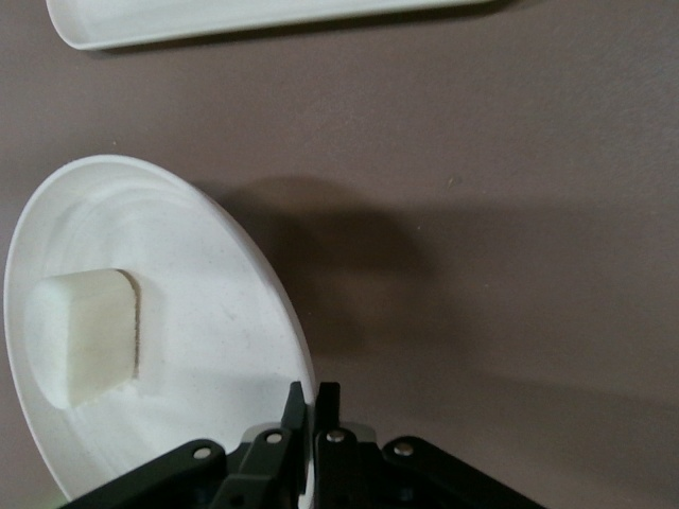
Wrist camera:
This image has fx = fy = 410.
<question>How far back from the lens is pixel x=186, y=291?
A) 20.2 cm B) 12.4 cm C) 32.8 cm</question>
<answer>A) 20.2 cm</answer>
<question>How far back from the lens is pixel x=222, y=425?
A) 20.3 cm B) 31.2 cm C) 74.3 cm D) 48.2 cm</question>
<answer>A) 20.3 cm</answer>
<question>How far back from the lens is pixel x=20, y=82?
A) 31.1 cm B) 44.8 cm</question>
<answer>A) 31.1 cm</answer>
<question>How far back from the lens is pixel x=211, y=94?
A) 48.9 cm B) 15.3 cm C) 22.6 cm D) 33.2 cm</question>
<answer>C) 22.6 cm</answer>
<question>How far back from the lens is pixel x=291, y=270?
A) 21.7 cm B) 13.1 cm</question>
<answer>A) 21.7 cm</answer>
